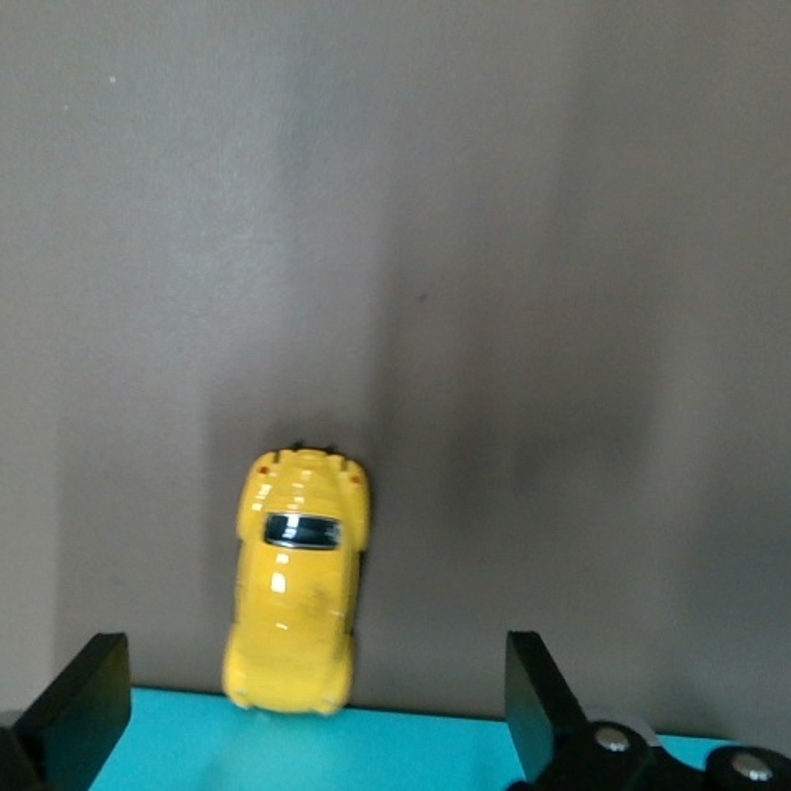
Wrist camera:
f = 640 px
- Say how far the tool tip is from the yellow beetle car at x=305, y=501. Measure in centimeters. Leave out the unit.
= 6.3
